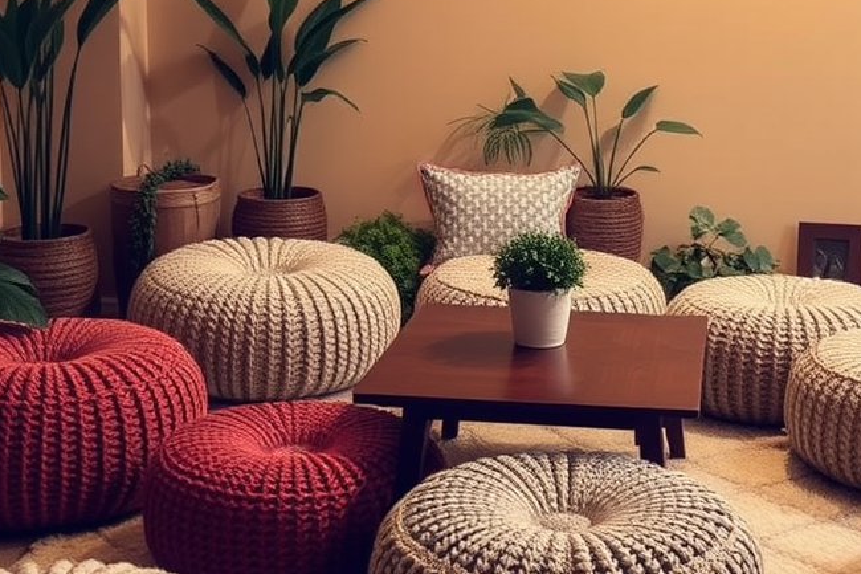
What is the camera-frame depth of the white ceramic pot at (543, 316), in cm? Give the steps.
Edge pixels: (508, 307), (571, 307)
Actual span across the line of sight ≈ 13.7 cm
Span in the image = 571 − 508 = 63 px
Focal length ≈ 1490 px
Distance from the camera = focal length × actual span ÷ span in the image = 1490 × 13.7 ÷ 63 = 324.0 cm
